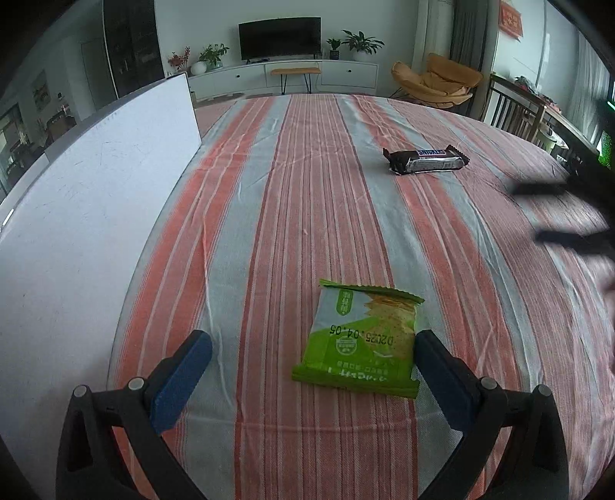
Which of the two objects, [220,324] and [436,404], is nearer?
[436,404]

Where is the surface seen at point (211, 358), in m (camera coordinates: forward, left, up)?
(0.106, 0.050, -0.048)

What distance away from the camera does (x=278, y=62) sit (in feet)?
5.696

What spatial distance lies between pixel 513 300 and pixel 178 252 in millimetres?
238

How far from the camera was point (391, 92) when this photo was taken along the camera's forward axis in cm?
195.3

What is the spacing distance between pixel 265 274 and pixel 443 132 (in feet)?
1.148

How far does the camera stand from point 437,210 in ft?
0.561

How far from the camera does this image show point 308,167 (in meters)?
0.203

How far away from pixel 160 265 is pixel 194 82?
2.842m

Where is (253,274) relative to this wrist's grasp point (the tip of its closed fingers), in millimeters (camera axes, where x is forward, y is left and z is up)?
(5, 33, 29)

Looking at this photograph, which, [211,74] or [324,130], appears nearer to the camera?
[324,130]

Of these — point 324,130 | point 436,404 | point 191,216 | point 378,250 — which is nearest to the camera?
point 436,404

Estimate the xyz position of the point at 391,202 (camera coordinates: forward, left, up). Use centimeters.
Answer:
(17.5, -6.4, 4.9)

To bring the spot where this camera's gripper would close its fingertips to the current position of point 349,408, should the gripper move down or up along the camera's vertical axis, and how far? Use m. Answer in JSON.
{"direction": "down", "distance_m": 0.031}

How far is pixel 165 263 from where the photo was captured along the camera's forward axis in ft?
0.460

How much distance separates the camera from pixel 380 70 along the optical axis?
1.766 m

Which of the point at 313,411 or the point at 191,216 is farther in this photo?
the point at 191,216

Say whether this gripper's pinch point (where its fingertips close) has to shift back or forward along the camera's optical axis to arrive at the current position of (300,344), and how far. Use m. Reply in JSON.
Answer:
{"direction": "back", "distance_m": 0.019}

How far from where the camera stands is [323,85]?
1952 mm

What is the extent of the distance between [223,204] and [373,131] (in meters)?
0.212

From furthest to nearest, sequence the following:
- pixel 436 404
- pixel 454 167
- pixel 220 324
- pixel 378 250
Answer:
pixel 454 167
pixel 378 250
pixel 220 324
pixel 436 404

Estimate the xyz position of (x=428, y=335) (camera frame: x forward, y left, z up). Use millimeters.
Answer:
(98, -56, -33)

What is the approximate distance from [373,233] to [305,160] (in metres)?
0.108

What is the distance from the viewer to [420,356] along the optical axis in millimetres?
96

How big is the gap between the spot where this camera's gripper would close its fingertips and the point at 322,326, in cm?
2.2

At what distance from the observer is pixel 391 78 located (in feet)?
6.003

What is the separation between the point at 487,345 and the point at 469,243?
80 millimetres
